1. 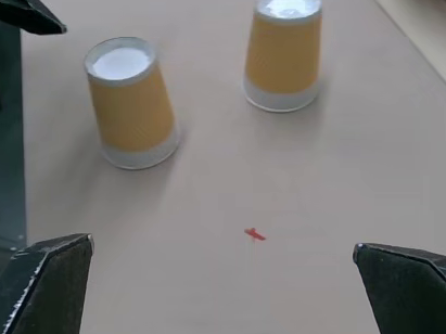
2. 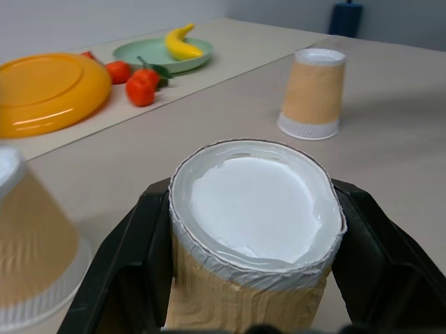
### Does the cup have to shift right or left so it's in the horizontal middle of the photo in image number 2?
left

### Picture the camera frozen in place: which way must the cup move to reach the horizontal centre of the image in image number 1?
right

